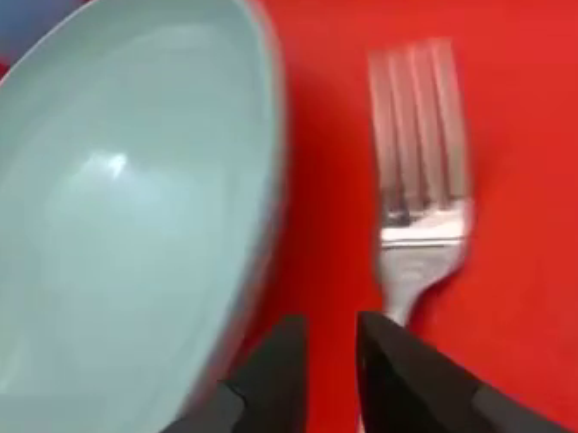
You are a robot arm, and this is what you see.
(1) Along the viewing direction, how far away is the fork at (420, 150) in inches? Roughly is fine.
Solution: Roughly 6 inches.
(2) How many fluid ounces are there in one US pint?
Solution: There are 16 US fluid ounces in one US pint.
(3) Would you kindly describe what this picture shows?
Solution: The picture shows a pale, rounded dish and a metal fork lying on a red surface, with dark gripper fingers visible at the bottom edge.
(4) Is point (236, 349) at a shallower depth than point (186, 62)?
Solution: Yes.
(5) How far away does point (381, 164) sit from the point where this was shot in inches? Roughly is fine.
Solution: Roughly 6 inches.
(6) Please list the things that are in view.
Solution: A pale dish, a metal fork, a coloured surface and the dark fingers of a gripper are in view.
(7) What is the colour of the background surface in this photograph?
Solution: Bright red.
